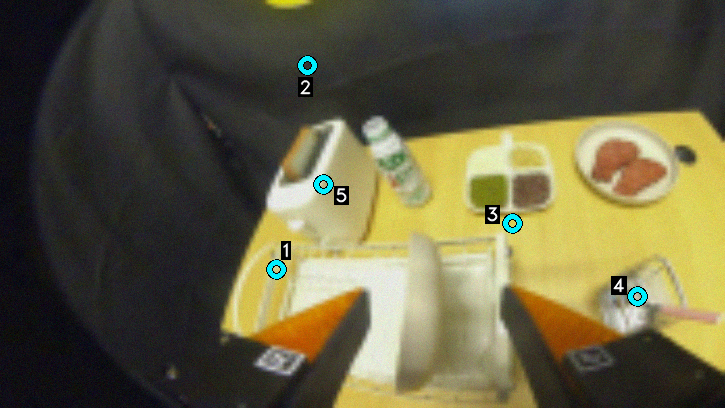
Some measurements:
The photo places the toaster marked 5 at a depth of 17.0 in.
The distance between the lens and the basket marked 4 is 7.7 in.
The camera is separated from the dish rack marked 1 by 19.2 in.
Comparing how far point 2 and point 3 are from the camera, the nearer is point 3.
